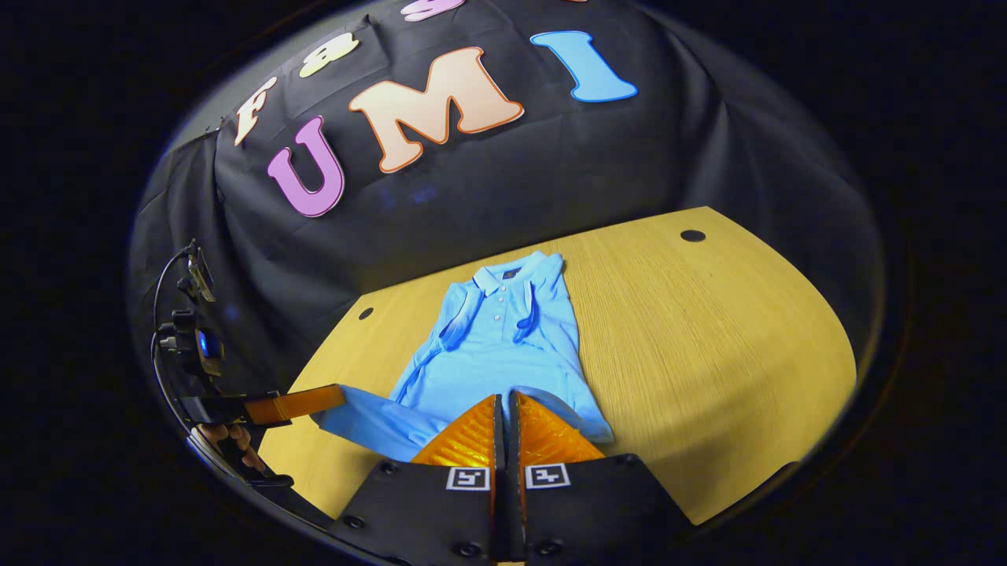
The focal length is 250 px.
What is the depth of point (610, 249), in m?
0.465
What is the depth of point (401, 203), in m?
0.537
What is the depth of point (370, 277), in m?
0.663
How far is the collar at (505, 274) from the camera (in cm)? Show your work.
True span ≈ 13.7 cm
Edge pixels: (476, 284), (539, 264)
Span in the image = √((539 − 476)² + (284 − 264)²) = 66 px
Distance = focal length × true span ÷ span in the image = 250 × 13.7 ÷ 66 = 51.9 cm
